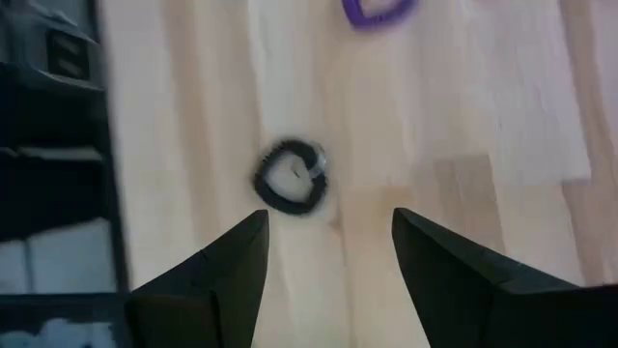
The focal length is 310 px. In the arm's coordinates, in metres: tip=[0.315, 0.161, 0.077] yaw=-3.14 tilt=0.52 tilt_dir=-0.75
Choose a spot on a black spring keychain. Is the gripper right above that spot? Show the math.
Black spring keychain: at (310, 153)
Going straight down, the gripper lands at: (380, 202)
Gap right in the picture ≈ -0.045 m
Gap up in the picture ≈ 0.030 m
Picture right, in the arm's axes = (cos(yaw), sin(yaw)) = (cos(-3.14), sin(-3.14)) = (-1.000, -0.002)
Picture up, in the arm's axes = (-sin(yaw), cos(yaw)) = (0.002, -1.000)
Move = gap right · picture right + gap up · picture up = -0.045 · (-1.000, -0.002) + 0.030 · (0.002, -1.000) = (0.045, -0.030) m
New position = tip + move = (0.315, 0.161) + (0.045, -0.030) = (0.360, 0.131) m
Length of the move = √(0.045² + (-0.030)²) = 0.054 m
Lined up (within 0.02 m)? 0.054 ≥ 0.02, so no
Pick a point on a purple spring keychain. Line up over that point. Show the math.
Purple spring keychain: at (384, 18)
Going straight down, the gripper lands at: (380, 202)
Gap right in the picture ≈ 0.002 m
Gap up in the picture ≈ 0.110 m
Picture right, in the arm's axes = (cos(yaw), sin(yaw)) = (cos(-3.14), sin(-3.14)) = (-1.000, -0.002)
Picture up, in the arm's axes = (-sin(yaw), cos(yaw)) = (0.002, -1.000)
Move = gap right · picture right + gap up · picture up = 0.002 · (-1.000, -0.002) + 0.110 · (0.002, -1.000) = (-0.002, -0.110) m
New position = tip + move = (0.315, 0.161) + (-0.002, -0.110) = (0.313, 0.051) m
Length of the move = √((-0.002)² + (-0.110)²) = 0.110 m
Lined up already (within 0.02 m)? 0.110 ≥ 0.02, so no
